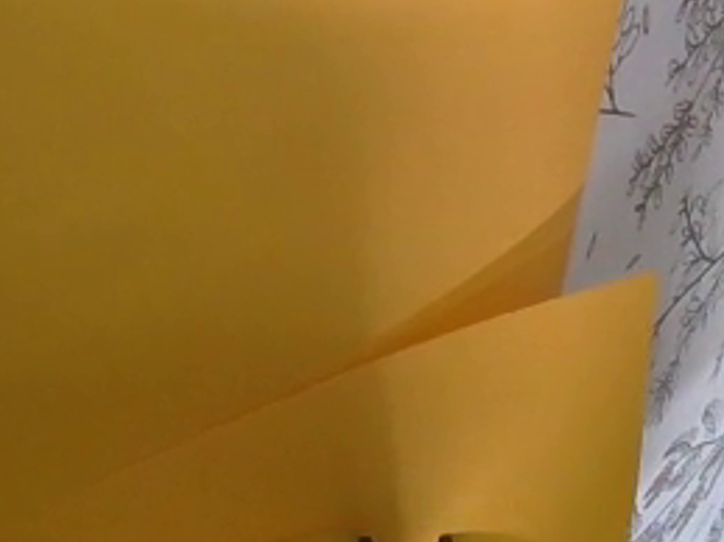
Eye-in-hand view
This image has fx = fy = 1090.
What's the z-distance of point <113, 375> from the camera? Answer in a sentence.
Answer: In this image, the depth of point <113, 375> is roughly 0.071 m.
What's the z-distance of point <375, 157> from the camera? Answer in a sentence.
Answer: In this image, the depth of point <375, 157> is roughly 0.086 m.
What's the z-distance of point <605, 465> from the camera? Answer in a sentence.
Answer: In this image, the depth of point <605, 465> is roughly 0.124 m.
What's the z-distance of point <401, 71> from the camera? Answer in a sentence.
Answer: In this image, the depth of point <401, 71> is roughly 0.084 m.
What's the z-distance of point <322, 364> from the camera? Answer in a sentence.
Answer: In this image, the depth of point <322, 364> is roughly 0.089 m.
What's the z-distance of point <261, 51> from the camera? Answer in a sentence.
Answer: In this image, the depth of point <261, 51> is roughly 0.071 m.
